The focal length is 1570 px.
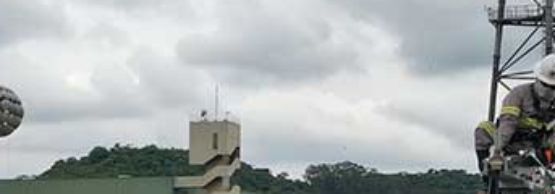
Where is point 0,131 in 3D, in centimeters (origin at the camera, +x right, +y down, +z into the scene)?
(-849, 107, 4841)

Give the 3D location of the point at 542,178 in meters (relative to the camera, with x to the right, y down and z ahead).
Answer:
(3.11, 0.96, 18.33)

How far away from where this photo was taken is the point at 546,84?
19.2 meters

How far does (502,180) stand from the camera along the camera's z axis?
60.7 ft

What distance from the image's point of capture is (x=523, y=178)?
1837 cm

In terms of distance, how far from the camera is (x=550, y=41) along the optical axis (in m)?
43.9

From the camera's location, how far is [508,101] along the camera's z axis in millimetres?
19332

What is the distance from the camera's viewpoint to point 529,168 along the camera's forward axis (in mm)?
18443

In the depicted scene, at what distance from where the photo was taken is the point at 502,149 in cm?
1898

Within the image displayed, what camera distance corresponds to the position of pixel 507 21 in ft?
146

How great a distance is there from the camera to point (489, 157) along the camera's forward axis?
1906 cm
